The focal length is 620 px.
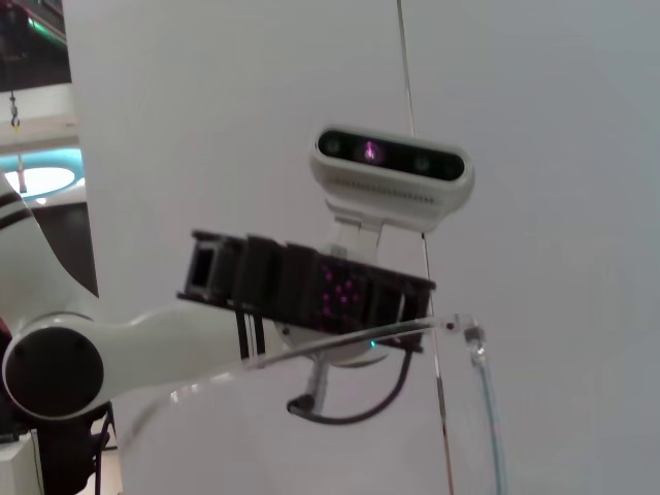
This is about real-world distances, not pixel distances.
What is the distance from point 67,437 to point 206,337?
211.2cm

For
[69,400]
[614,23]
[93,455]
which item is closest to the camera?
[69,400]

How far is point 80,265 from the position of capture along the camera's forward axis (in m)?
4.639

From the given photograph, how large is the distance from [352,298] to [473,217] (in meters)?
0.442

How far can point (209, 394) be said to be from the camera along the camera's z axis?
0.743m

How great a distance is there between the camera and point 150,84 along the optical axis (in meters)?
0.734

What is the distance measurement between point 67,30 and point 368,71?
35.7cm

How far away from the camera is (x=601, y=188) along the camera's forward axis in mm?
710

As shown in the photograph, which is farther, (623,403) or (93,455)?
(93,455)

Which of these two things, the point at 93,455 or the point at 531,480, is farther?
the point at 93,455

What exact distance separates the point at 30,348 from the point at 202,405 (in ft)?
1.209

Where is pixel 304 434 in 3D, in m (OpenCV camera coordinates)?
(-0.038, 0.219, 0.739)

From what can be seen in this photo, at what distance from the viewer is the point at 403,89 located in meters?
0.718

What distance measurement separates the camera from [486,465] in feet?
2.389

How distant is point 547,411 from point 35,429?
1991 millimetres

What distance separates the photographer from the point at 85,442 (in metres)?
2.299

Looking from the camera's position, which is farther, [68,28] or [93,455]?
[93,455]

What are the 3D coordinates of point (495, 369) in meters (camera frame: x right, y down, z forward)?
(0.183, 0.140, 0.725)

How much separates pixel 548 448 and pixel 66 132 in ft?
14.908

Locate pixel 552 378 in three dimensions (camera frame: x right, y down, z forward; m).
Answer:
(0.247, 0.150, 0.722)

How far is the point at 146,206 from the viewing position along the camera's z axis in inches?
29.01

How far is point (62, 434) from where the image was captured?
2.241m

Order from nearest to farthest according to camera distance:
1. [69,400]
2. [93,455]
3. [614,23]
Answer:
1. [69,400]
2. [614,23]
3. [93,455]
